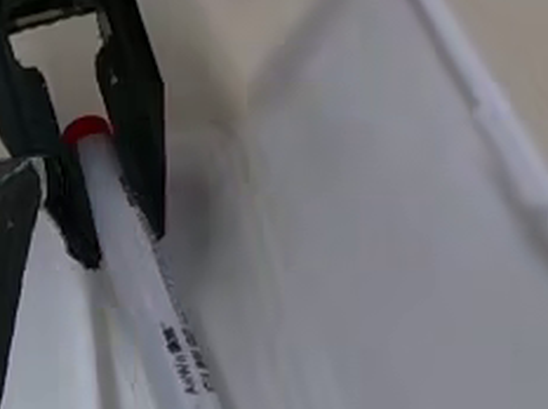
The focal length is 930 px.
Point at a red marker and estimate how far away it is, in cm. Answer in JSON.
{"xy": [172, 358], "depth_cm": 22.7}
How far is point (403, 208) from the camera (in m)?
0.227
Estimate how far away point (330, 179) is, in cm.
25.9
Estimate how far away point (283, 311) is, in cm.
26.3
